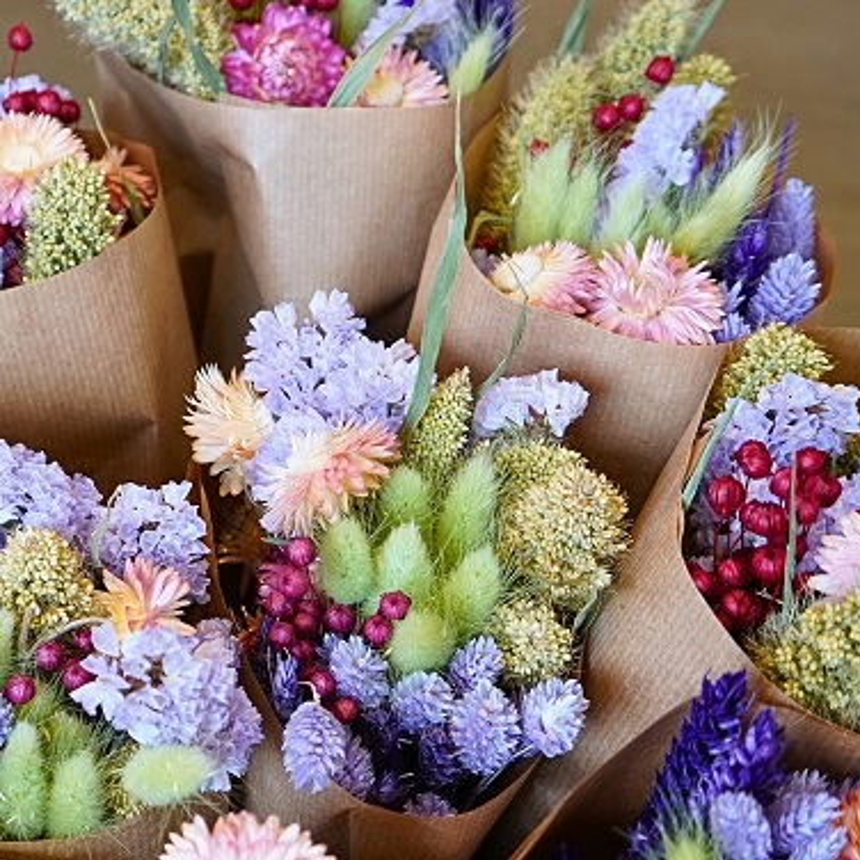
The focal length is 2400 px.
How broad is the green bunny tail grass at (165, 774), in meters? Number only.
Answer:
0.016
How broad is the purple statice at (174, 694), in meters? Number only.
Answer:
0.052
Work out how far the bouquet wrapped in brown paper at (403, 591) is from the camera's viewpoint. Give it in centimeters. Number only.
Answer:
69.3
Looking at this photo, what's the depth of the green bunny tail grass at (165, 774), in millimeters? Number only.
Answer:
637
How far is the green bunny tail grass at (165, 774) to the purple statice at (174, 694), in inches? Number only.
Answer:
0.9
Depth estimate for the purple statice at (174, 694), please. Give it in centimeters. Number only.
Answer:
64.9
